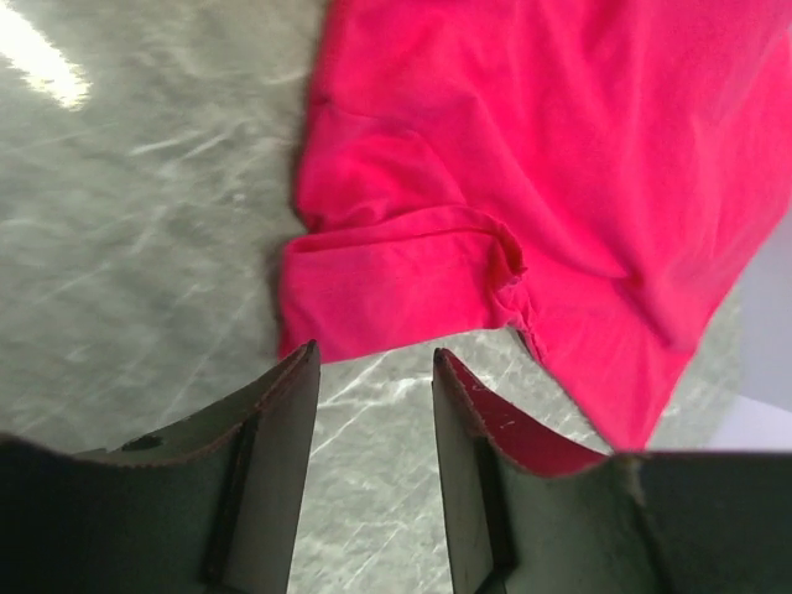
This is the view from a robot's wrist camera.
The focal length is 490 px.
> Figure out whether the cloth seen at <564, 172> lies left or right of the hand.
right
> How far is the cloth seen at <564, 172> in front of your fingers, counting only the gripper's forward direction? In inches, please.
7 inches
